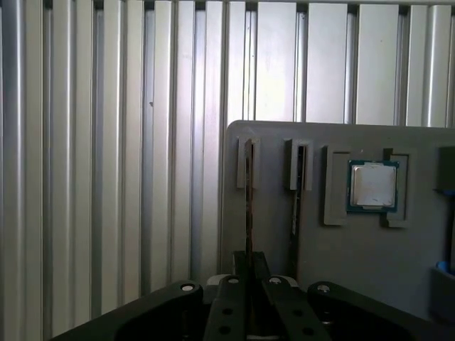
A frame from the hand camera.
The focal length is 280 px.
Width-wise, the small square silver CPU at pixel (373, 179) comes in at 3.3 centimetres.
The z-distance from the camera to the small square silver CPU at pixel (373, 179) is 20.0 centimetres.
